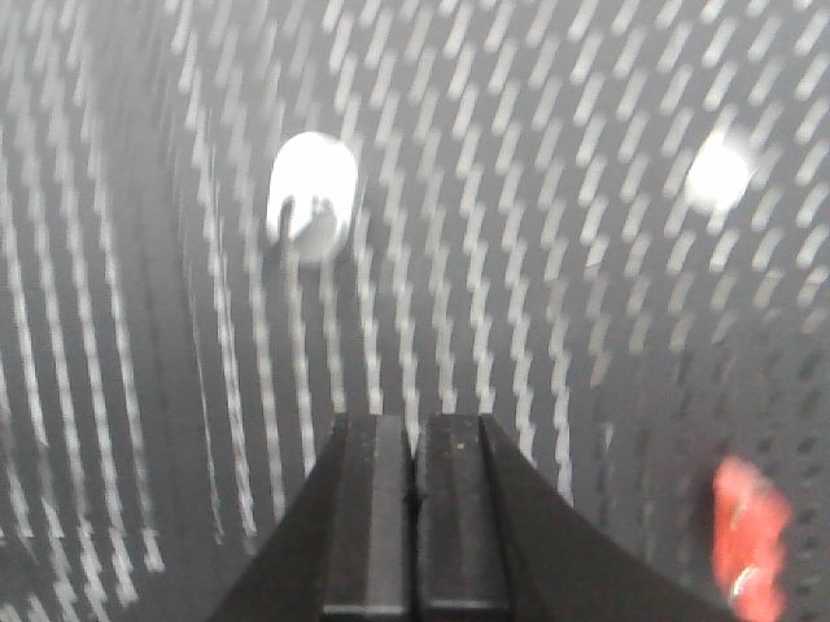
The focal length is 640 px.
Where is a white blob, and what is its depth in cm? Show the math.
Pixel: (311, 196)
Edges: (301, 263), (320, 134)
Span in pixels = √((320 − 301)² + (263 − 134)²) = 130 px
Physical span ≈ 5.6 cm
Distance = focal length × physical span ÷ span in pixels = 640 × 5.6 ÷ 130 = 27.6 cm
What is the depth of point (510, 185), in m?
0.269
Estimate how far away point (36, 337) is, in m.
0.303
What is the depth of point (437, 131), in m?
0.268
